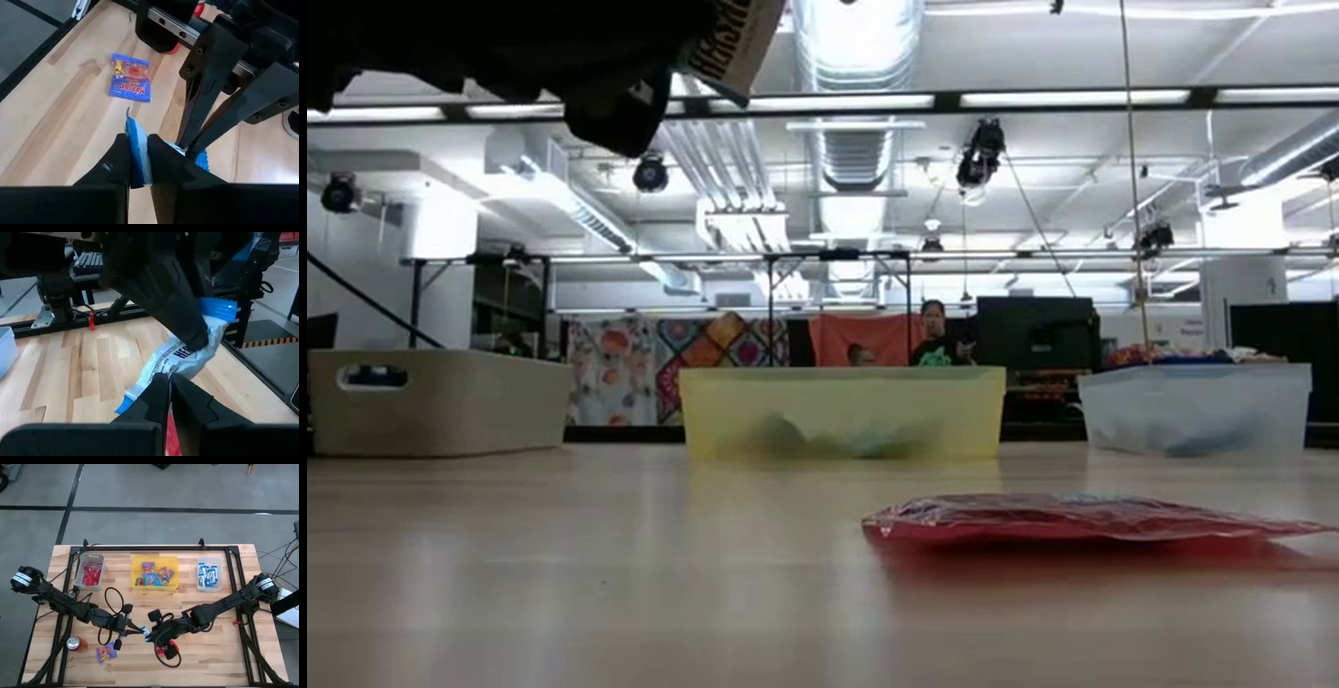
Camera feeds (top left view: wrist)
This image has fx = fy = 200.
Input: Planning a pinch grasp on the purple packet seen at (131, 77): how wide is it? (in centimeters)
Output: Approx. 6.7 centimeters.
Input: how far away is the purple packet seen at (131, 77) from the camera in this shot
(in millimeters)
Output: Approx. 362 millimeters.
